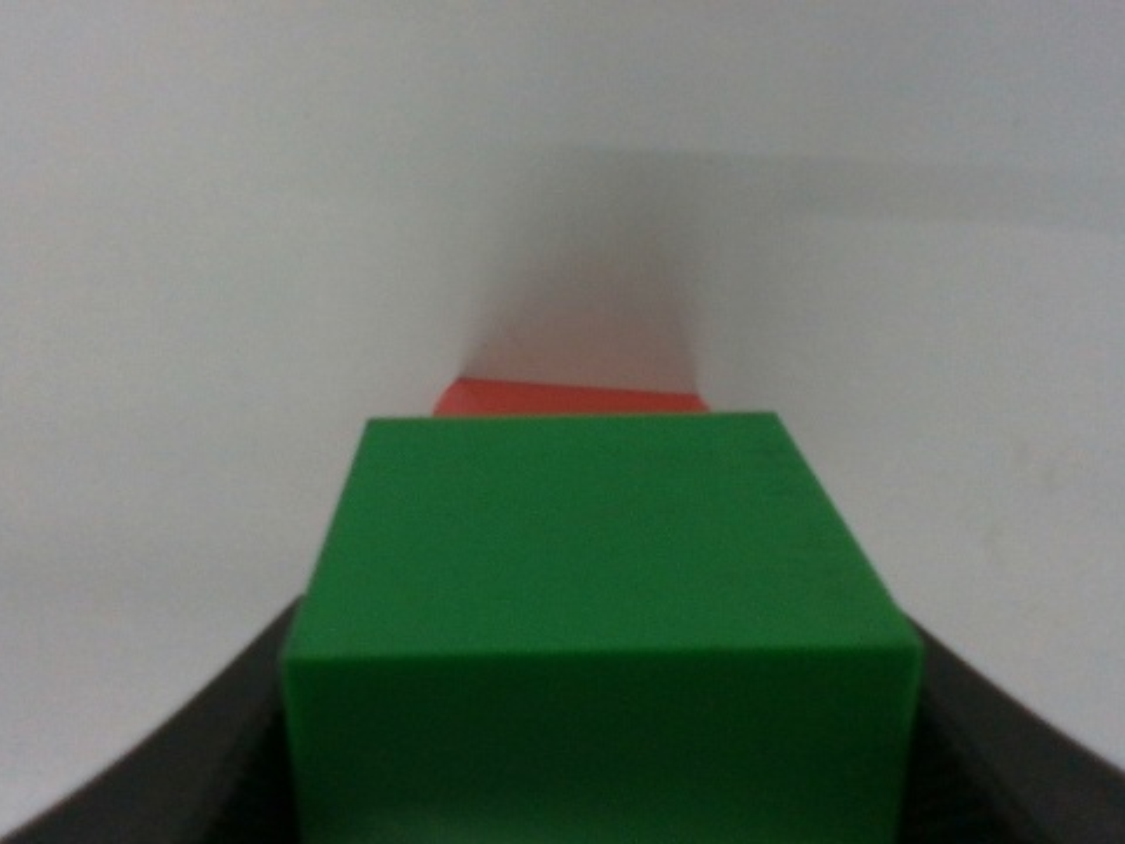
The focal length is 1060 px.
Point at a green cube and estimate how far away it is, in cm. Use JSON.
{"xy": [603, 645], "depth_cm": 8.3}
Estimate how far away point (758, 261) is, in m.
0.210
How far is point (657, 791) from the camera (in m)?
0.086
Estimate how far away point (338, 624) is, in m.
0.089
